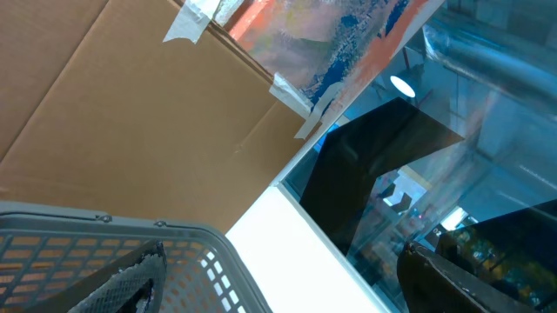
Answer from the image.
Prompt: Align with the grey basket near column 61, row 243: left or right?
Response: left

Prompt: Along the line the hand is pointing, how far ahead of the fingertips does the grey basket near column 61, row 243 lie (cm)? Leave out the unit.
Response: 22.6

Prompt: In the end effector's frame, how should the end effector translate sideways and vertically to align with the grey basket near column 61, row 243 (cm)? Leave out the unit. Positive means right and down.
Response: -30.6, 20.8

